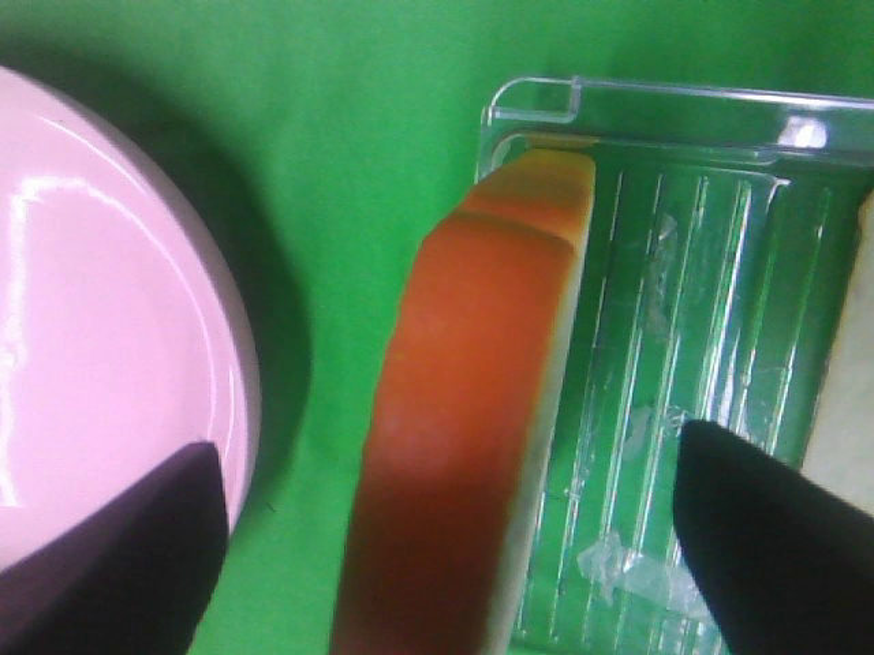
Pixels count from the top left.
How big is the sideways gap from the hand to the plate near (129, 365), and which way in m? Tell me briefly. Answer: Something like 0.102 m to the left.
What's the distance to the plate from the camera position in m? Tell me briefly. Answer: It's roughly 0.234 m from the lens.
